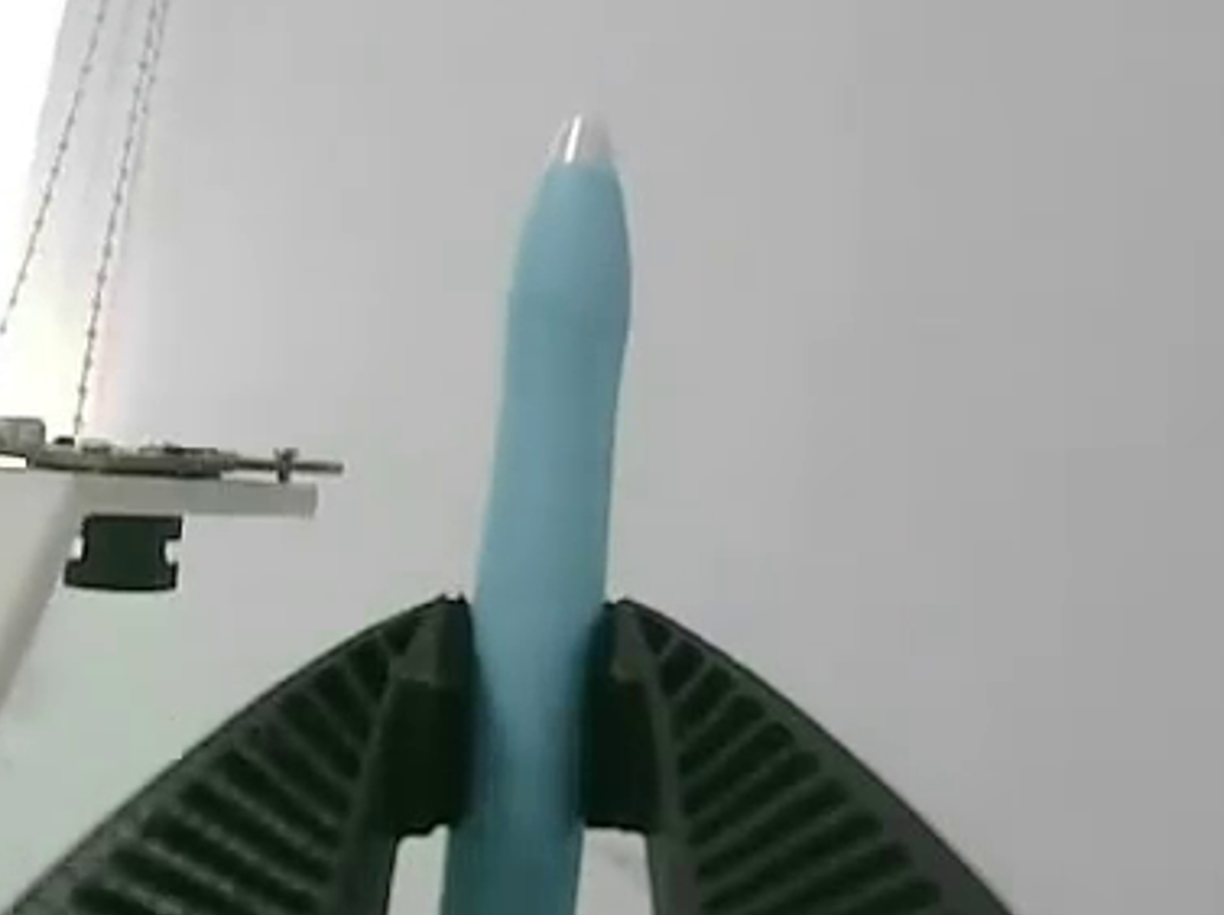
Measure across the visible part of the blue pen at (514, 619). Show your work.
Real size ≈ 1.1 cm
Edge pixels: (469, 615), (598, 628)
Apparent size = sqrt((598 - 469)^2 + (628 - 615)^2) = 130 px
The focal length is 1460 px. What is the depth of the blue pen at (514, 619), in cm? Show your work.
Distance from the camera = focal length * real size / apparent size = 1460 * 1.1 / 130 = 12.4 cm
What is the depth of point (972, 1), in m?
0.49
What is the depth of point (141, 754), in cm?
59.8
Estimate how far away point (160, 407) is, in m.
0.63
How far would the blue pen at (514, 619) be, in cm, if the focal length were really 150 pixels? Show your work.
Distance from the camera = focal length * real size / apparent size = 150 * 1.1 / 130 = 1.3 cm
